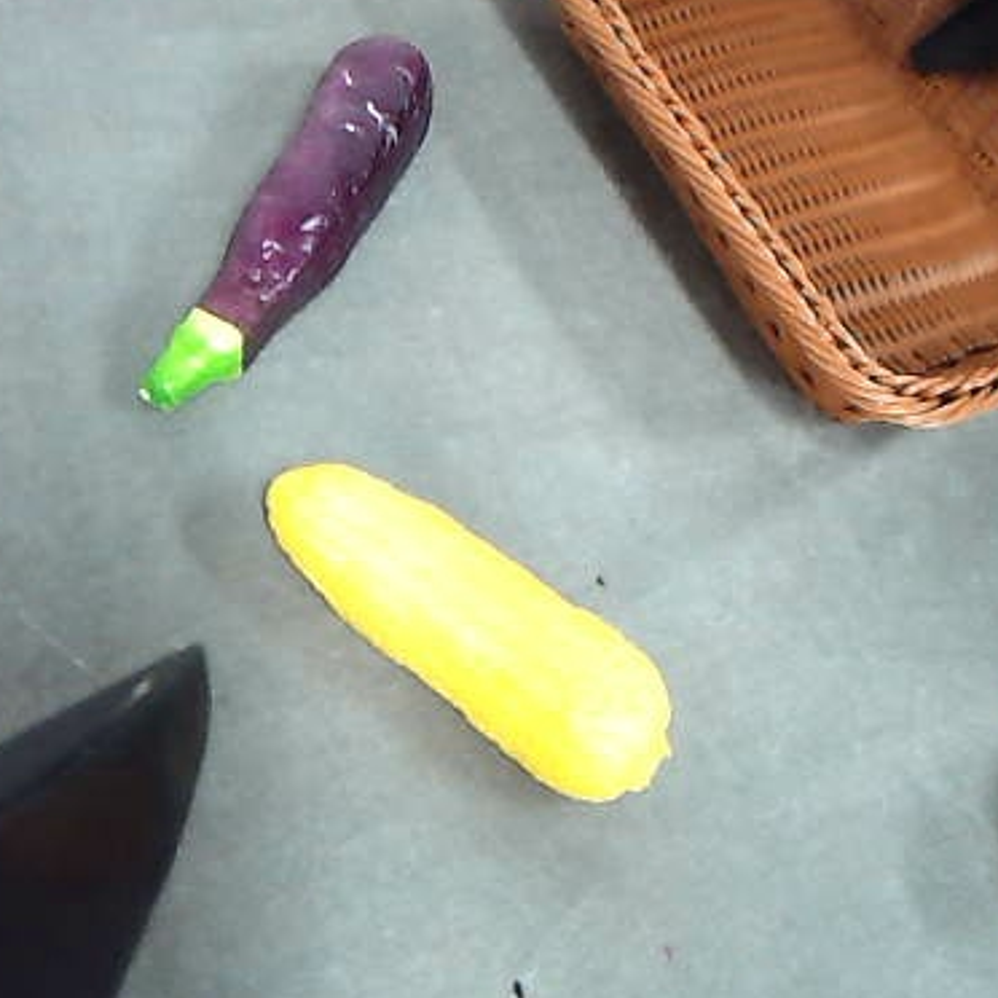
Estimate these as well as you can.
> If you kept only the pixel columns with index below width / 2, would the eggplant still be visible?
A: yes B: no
A
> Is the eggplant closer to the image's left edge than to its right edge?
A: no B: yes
B
